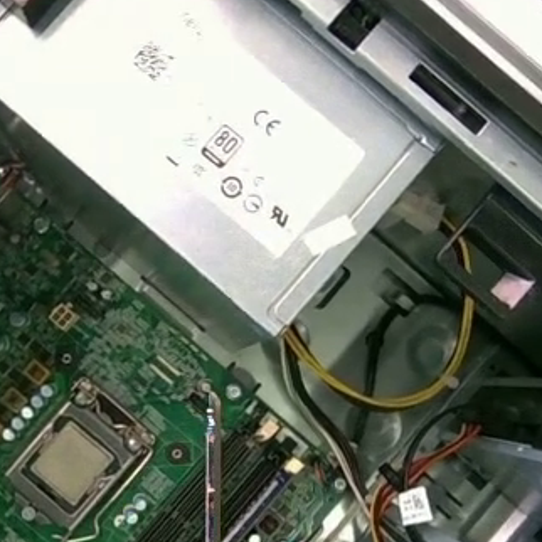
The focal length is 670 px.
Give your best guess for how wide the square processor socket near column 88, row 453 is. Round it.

About 7 cm.

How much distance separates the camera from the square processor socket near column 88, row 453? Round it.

I'd say 34 cm.

